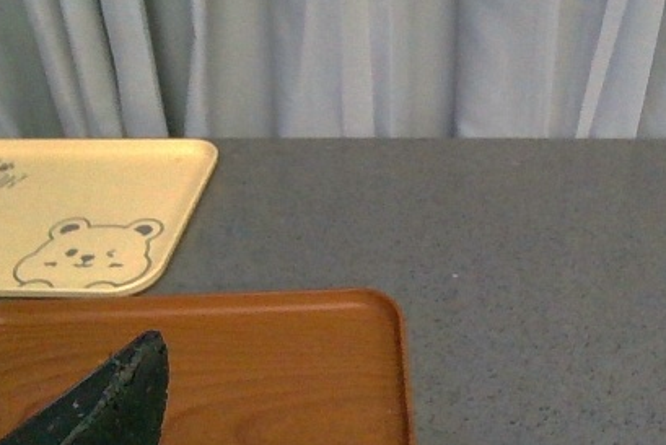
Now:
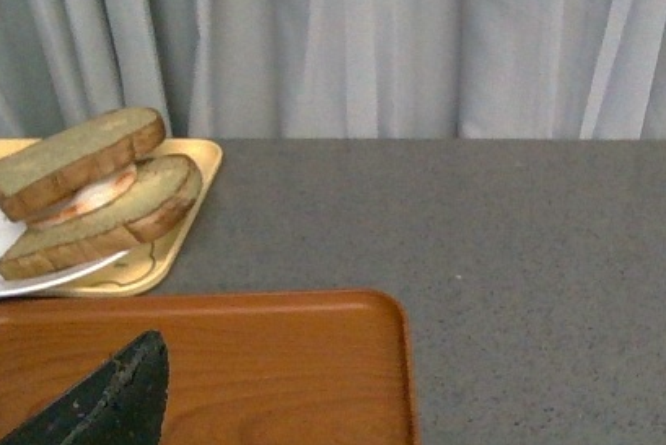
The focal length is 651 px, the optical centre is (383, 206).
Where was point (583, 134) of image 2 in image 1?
[579, 133]
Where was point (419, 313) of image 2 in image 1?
[415, 313]
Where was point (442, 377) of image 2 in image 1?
[438, 376]
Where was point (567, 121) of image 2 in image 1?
[563, 120]
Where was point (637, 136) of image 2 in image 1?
[633, 134]
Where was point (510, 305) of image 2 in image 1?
[506, 304]
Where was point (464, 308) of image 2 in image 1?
[460, 308]
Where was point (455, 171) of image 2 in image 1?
[451, 171]
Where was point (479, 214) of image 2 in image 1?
[475, 213]
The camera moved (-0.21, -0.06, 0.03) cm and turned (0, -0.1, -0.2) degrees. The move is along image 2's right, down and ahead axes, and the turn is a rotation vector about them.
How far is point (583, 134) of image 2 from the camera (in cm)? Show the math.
Same point in image 1: (579, 133)
Lens distortion: small
With the camera's turn undone = (579, 133) rotated by (0, 0.1, 0.2) degrees = (580, 134)
Parallax in x = 580 − 583 = -3 px, too small to triangulate
Depth ≈ 65.6 cm
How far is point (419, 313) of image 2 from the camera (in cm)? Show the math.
Same point in image 1: (415, 313)
Lens distortion: small
With the camera's turn undone = (415, 313) rotated by (0, 0.1, 0.2) degrees = (416, 313)
Parallax in x = 416 − 419 = -3 px, too small to triangulate
Depth ≈ 45.8 cm
